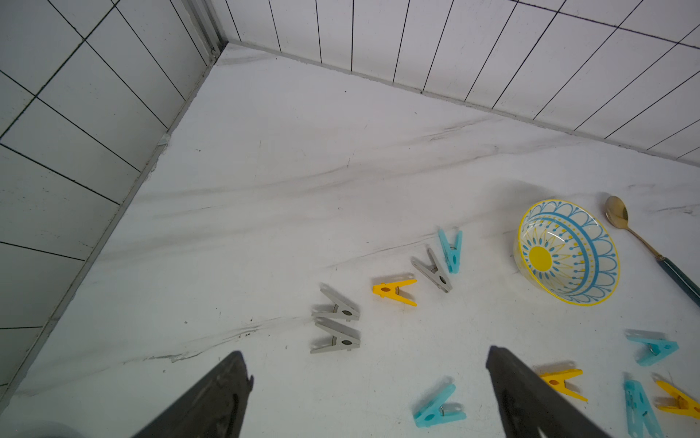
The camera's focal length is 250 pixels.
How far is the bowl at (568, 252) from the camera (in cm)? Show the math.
Real size ≈ 10.5 cm
Edge pixels: (544, 289), (594, 217)
Apparent size = sqrt((594 - 544)^2 + (289 - 217)^2) = 88 px
Distance from the camera = focal length * real size / apparent size = 250 * 10.5 / 88 = 29.8 cm
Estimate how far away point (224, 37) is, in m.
0.445
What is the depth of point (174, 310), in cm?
28.2
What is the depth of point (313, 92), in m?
0.409
